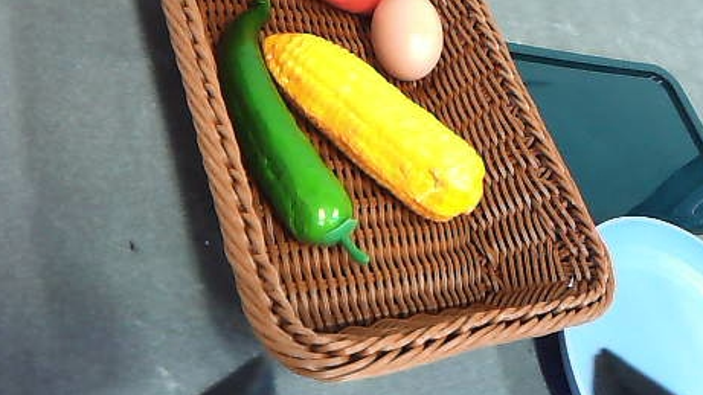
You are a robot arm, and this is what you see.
What does the arm have to do, in the gripper's frame, to bring its fingertips to the pinkish-tan egg? Use a full sentence. -> My fingers reach the pinkish-tan egg once I move 1.9 cm left, 2.5 cm up and 31.1 cm forward.
How far must the end effector move forward until its tips are level with the green pepper near column 310, row 200? Use a full sentence. -> In the pointing direction, the distance still to close between the jaws and the green pepper near column 310, row 200 is 19.6 cm.
How far is it from the fingertips to the corn? Use a full sentence. -> Distance from the claw tips to the corn is estimated at 24.3 cm.
